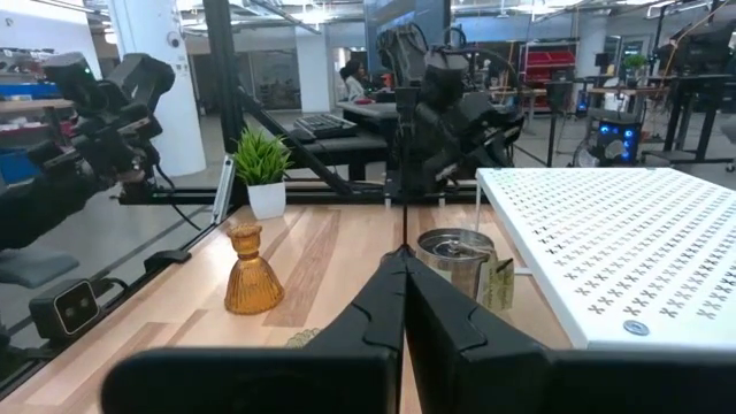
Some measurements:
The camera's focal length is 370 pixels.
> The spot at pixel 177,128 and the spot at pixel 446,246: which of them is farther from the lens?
the spot at pixel 177,128
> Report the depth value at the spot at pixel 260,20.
about 3.77 meters
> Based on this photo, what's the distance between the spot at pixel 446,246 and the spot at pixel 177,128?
about 3.40 meters
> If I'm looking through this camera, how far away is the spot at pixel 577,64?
about 3.78 meters
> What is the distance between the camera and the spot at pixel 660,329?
about 0.15 meters
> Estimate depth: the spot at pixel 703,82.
about 3.34 meters
